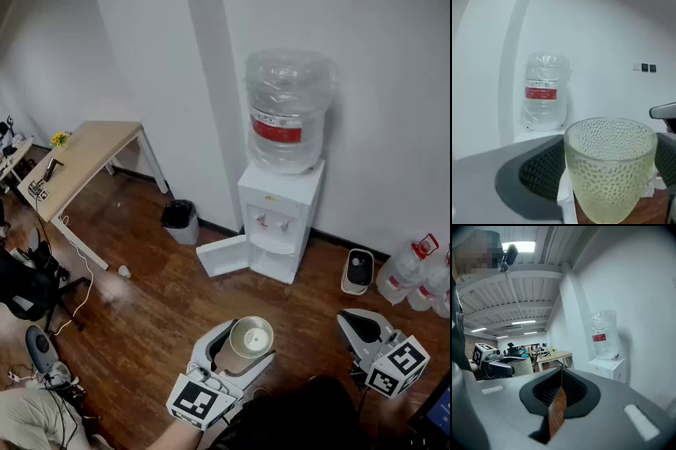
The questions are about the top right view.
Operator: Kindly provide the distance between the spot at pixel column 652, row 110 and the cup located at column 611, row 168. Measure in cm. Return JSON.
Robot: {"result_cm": 20.7}
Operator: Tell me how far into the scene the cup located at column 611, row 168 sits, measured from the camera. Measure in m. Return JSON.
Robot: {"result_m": 0.066}
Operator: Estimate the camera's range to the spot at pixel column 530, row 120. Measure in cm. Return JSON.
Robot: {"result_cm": 65.4}
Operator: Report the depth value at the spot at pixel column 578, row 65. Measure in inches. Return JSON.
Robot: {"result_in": 42.6}
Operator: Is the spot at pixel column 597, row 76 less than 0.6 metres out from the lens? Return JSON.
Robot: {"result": false}
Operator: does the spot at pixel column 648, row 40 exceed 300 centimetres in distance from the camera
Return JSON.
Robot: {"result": false}
